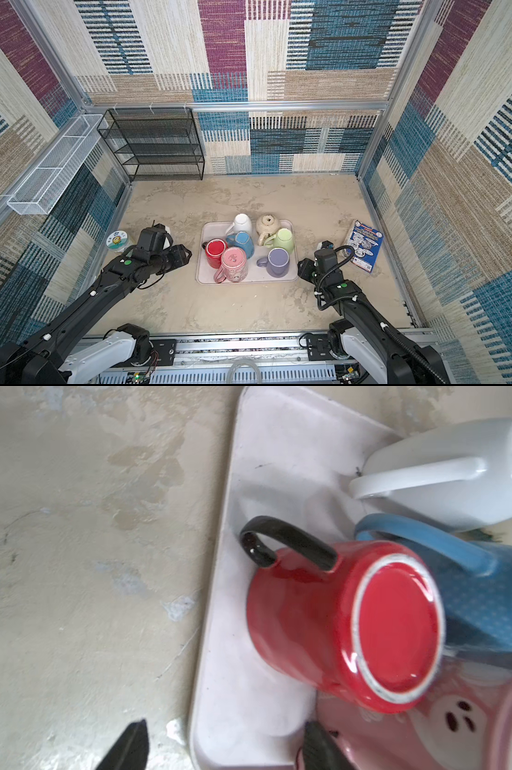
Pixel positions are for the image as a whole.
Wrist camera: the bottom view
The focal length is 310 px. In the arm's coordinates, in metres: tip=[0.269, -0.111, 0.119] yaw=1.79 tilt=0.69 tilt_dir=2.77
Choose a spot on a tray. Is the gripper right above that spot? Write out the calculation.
Tray: pixel (279, 455)
Where the gripper would land: (157, 634)
Gap right in the picture ≈ 0.087 m
Gap up in the picture ≈ 0.115 m
Picture right, in the arm's axes = (cos(yaw), sin(yaw)) = (cos(1.79), sin(1.79)) = (-0.217, 0.976)
Picture up, in the arm's axes = (-sin(yaw), cos(yaw)) = (-0.976, -0.217)
Move = gap right × picture right + gap up × picture up = 0.087 × (-0.217, 0.976) + 0.115 × (-0.976, -0.217) = (-0.131, 0.060) m
Target = tip + move = (0.269, -0.111) + (-0.131, 0.060) = (0.138, -0.051) m
Distance to move = √((-0.131)² + 0.060²) = 0.144 m
Lined up (within 0.02 m)? 0.144 ≥ 0.02, so no
